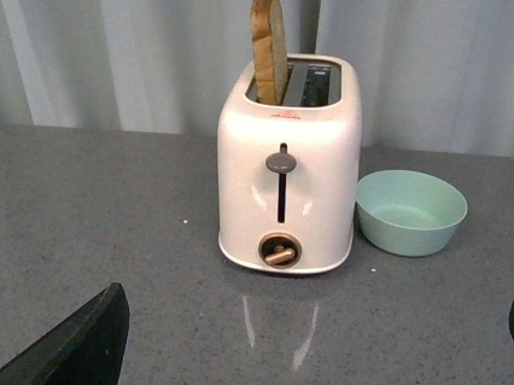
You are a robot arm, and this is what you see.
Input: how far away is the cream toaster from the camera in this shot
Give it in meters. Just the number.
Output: 0.367
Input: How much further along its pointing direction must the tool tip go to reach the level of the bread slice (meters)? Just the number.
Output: 0.349
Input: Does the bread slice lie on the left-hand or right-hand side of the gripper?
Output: left
